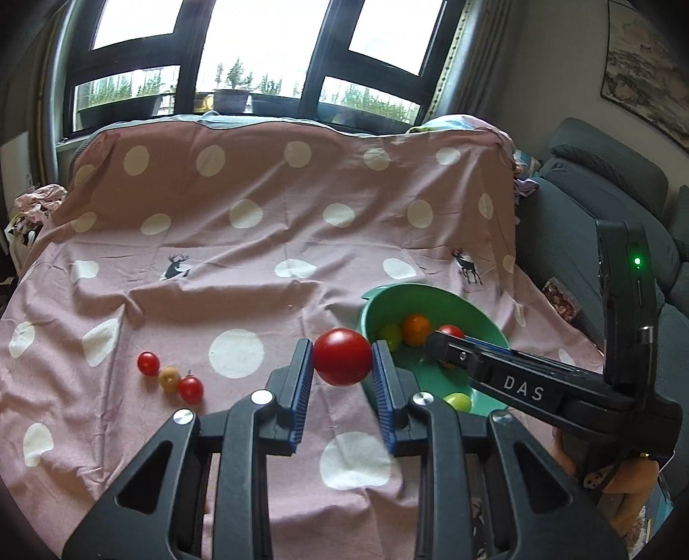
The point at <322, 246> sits 50.2 centimetres from the camera.
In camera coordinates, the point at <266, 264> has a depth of 42.3 centimetres.
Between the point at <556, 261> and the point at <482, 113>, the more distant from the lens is the point at <482, 113>.
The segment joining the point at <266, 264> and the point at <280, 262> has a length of 2.6 centimetres.
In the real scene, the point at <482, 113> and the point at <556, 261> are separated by 88.9 centimetres, point to point.
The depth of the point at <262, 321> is 33.2 centimetres.
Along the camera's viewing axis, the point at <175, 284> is 29.8 centimetres out.
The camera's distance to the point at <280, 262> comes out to 43.9 centimetres.
